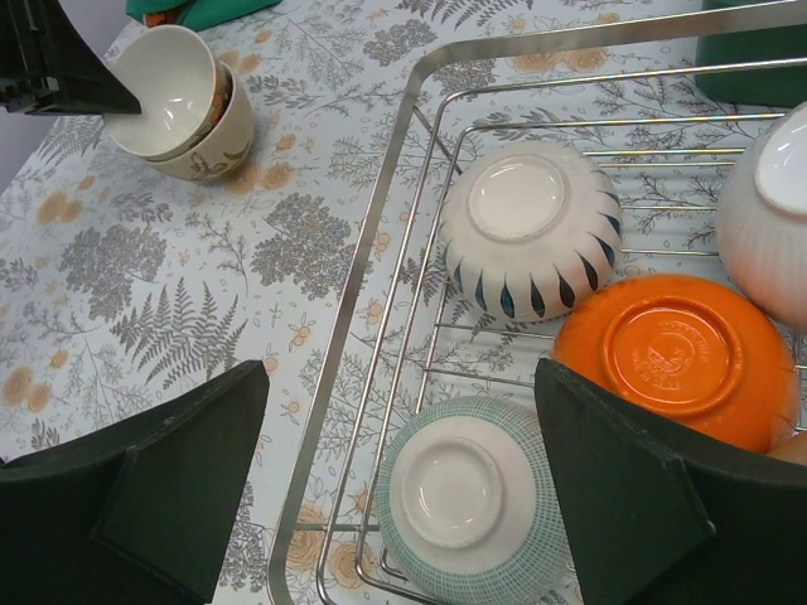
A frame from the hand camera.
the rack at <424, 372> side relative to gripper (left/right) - right
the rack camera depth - 318 mm
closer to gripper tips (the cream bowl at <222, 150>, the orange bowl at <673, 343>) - the orange bowl
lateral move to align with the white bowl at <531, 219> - right 68 mm
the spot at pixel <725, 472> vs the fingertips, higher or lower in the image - lower
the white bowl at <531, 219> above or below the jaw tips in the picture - above
